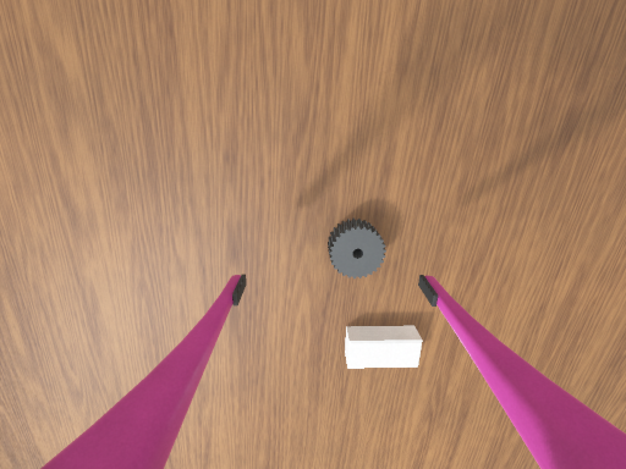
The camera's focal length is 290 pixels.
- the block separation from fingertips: 7.7 cm
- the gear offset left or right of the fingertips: Right 1.3 cm
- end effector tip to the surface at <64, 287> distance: 17.8 cm
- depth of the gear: 16.1 cm
